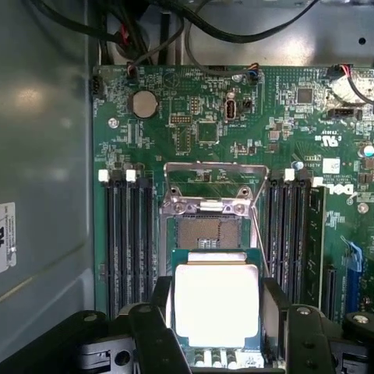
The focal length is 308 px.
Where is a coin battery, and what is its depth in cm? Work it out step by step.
Pixel: (145, 102)
Opposite edges: (145, 90), (145, 117)
Size in pixels = 117 − 90 = 27 px
Physical size ≈ 2.1 cm
Depth = focal length × physical size ÷ size in pixels = 308 × 2.1 ÷ 27 = 24.0 cm
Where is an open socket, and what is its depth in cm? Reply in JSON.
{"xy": [206, 233], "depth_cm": 23.8}
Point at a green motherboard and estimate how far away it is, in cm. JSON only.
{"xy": [202, 116], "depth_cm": 23.8}
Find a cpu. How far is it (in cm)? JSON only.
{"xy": [216, 299], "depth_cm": 14.1}
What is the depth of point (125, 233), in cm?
24.3
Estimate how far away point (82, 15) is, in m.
0.222
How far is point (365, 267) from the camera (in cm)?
22.5
